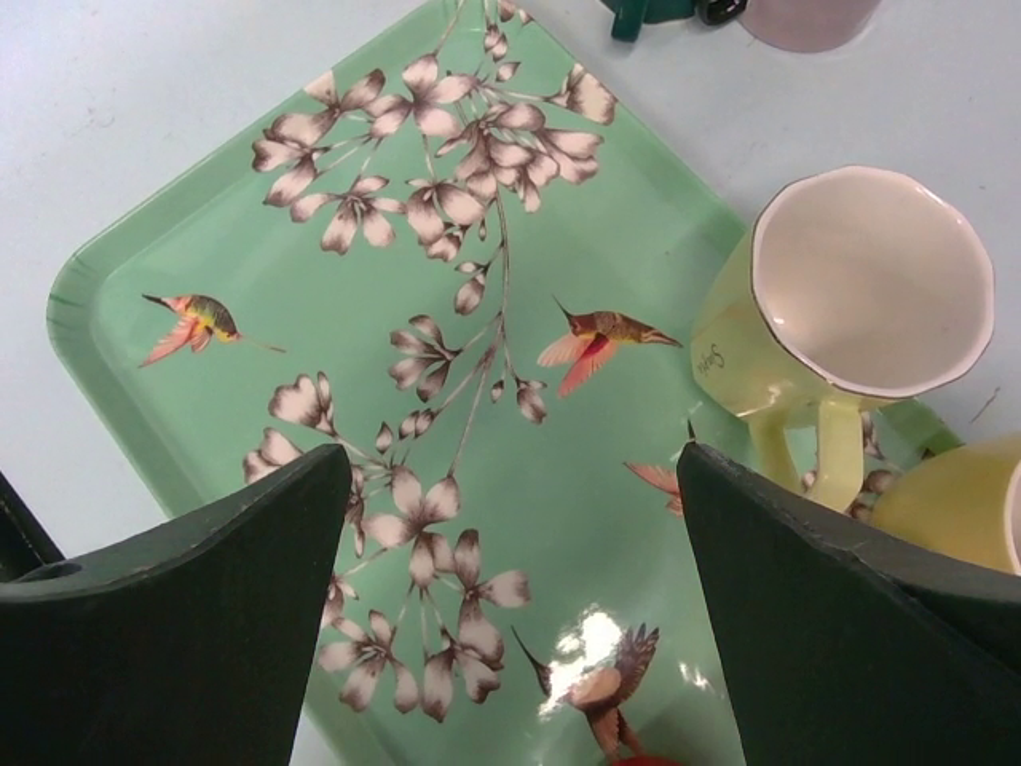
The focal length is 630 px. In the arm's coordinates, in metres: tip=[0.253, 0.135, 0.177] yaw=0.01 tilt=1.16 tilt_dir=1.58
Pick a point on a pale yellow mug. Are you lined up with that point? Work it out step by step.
Pale yellow mug: pixel (846, 296)
Spot straight below the gripper: (516, 509)
Offset right in the picture ~ 0.146 m
Offset up in the picture ~ 0.089 m
Picture right, in the arm's axes = (cos(yaw), sin(yaw)) = (cos(0.01), sin(0.01)) = (1.000, 0.010)
Picture up, in the arm's axes = (-sin(yaw), cos(yaw)) = (-0.010, 1.000)
Move = offset right * picture right + offset up * picture up = 0.146 * (1.000, 0.010) + 0.089 * (-0.010, 1.000) = (0.145, 0.090) m
Goal = tip + move = (0.253, 0.135) + (0.145, 0.090) = (0.398, 0.225) m
Length of the move = sqrt(0.145**2 + 0.090**2) = 0.171 m
Lined up (within 0.02 m)? 0.171 >= 0.02, so no
